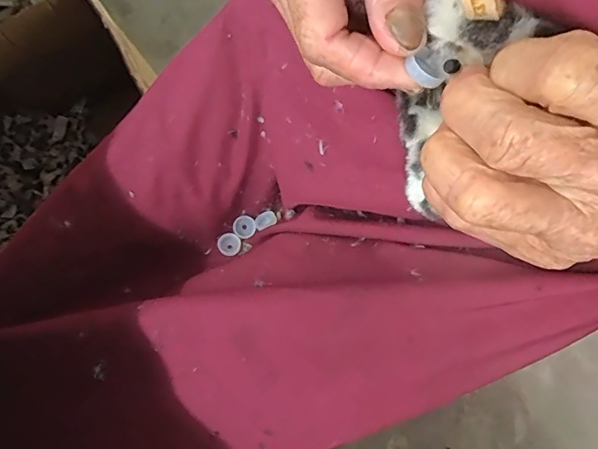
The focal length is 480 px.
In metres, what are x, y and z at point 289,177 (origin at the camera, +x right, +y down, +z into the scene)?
(-0.006, -0.031, 0.311)

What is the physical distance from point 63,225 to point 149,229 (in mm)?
56

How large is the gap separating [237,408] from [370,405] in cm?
7.4

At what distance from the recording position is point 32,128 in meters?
0.86

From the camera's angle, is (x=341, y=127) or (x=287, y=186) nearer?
(x=341, y=127)

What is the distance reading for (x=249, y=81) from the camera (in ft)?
1.06

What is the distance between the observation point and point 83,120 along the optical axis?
888 millimetres

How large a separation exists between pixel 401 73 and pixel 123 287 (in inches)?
9.54

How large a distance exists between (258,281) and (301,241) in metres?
0.04

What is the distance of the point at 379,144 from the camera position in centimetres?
25.9

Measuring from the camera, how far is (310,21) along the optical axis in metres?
0.17

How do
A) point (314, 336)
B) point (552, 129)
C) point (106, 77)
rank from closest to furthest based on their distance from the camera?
point (552, 129) → point (314, 336) → point (106, 77)

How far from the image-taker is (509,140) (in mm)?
137

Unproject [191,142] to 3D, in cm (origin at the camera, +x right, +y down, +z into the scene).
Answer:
(-7.5, -5.7, 32.9)

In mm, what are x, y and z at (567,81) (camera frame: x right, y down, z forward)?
(71, -38, 126)

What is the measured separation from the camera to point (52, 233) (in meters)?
0.32

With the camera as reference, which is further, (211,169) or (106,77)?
(106,77)

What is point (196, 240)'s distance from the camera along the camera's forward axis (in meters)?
0.34

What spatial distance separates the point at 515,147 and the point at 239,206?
0.24 meters

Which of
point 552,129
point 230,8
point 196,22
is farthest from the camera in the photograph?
point 196,22

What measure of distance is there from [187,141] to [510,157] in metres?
0.24

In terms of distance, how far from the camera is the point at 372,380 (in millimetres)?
262

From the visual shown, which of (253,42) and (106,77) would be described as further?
(106,77)
